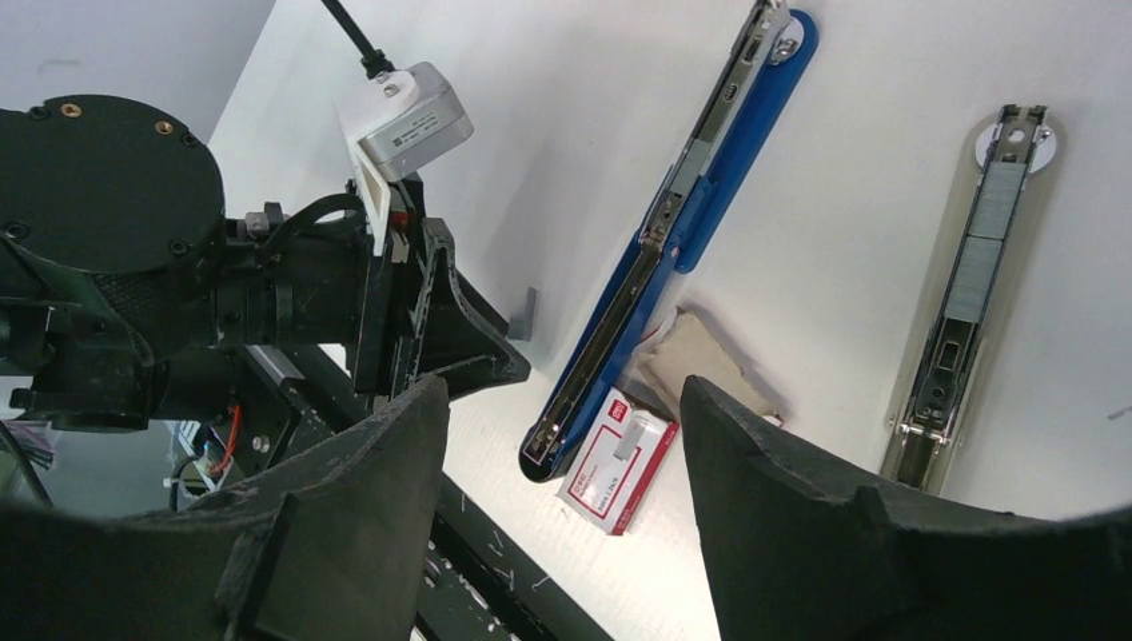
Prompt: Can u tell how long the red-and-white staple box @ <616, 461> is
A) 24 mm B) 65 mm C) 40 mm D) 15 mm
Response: B

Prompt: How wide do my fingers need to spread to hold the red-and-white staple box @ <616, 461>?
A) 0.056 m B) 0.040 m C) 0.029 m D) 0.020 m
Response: B

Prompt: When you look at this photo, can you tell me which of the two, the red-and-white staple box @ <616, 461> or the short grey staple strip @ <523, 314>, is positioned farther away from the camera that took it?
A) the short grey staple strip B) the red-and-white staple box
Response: A

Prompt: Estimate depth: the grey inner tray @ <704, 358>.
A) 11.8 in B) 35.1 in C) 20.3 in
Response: A

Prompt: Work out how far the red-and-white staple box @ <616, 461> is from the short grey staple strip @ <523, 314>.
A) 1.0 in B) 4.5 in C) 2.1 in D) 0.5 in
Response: B

